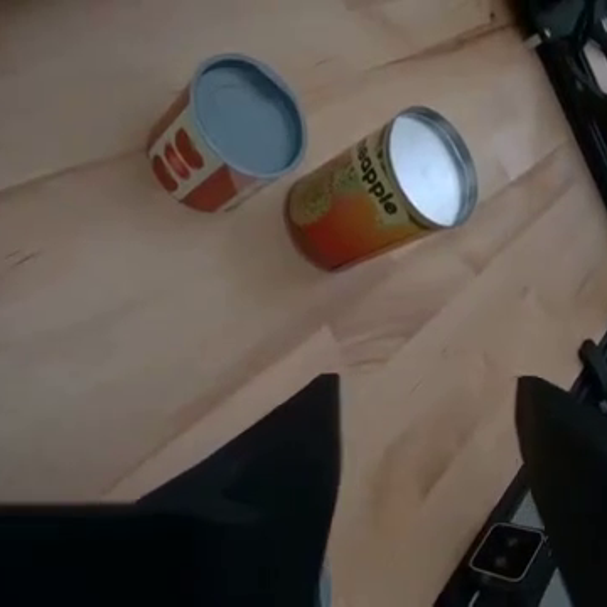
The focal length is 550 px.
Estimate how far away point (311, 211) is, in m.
0.32
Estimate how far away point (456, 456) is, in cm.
40.2
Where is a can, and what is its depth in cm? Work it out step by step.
Position in the image: (226, 137)
Edges: (183, 201), (277, 76)
Size in the image = sqrt((277 - 183)^2 + (201 - 76)^2) = 156 px
Actual size: about 8.2 cm
Depth = focal length * actual size / size in the image = 550 * 8.2 / 156 = 28.9 cm
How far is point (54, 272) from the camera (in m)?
0.25
